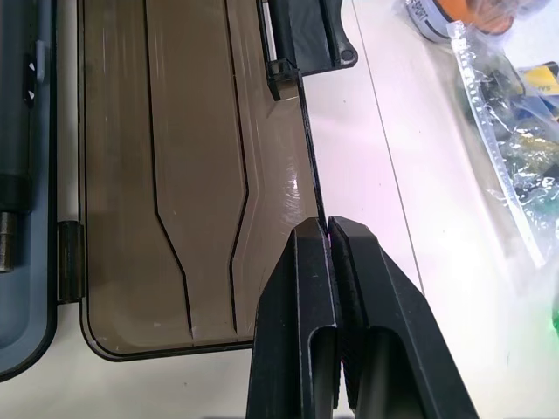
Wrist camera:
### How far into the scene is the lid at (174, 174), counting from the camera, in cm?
13.1 centimeters

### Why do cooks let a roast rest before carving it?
Resting helps the meat hold on to its juices when it is sliced.

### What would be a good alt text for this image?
A black robotic gripper at the edge of an open plastic case on a white tabletop.

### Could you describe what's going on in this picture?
A dark two-fingered gripper reaches in from the bottom toward the edge of an open plastic case lying on a white surface. The case has a brownish see-through lid with a black latch, and its blue-grey base is partly visible on the left. On the right there is a clear plastic bag with small items in it and part of an orange round object.

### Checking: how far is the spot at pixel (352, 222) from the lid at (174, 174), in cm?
7.4 centimeters

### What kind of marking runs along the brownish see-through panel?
Long dark lines that bend partway

